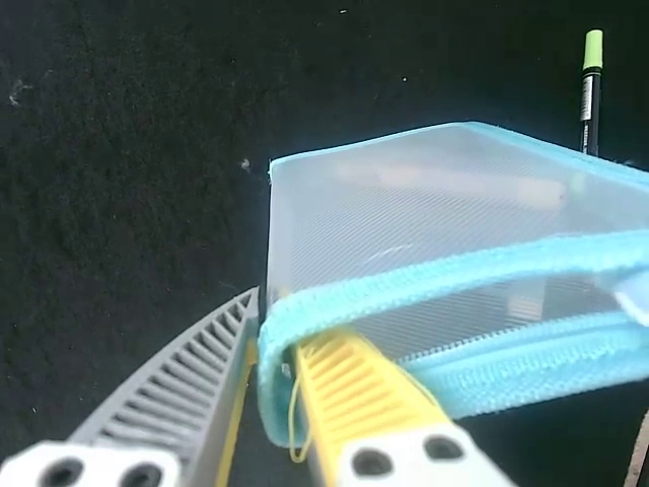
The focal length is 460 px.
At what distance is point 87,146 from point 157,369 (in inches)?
6.33

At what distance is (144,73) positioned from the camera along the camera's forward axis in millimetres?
213

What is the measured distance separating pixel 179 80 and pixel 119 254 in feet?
0.30

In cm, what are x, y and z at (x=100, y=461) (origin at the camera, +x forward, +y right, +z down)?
(6.9, -3.1, 3.3)

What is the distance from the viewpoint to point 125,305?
0.24 m

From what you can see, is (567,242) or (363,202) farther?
(363,202)

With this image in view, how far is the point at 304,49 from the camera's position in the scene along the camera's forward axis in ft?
0.71

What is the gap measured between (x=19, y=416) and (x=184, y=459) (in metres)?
0.25

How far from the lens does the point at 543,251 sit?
0.11 metres

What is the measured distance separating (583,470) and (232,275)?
0.23 meters

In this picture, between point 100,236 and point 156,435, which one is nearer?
point 156,435

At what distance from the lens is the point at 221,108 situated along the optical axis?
220mm

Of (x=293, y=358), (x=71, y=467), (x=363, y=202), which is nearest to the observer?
(x=71, y=467)

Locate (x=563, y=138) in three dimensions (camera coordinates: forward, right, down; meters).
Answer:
(0.235, 0.127, -0.050)

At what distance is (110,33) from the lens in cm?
20.9

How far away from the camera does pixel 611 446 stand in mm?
270

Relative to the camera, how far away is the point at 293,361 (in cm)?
10.6
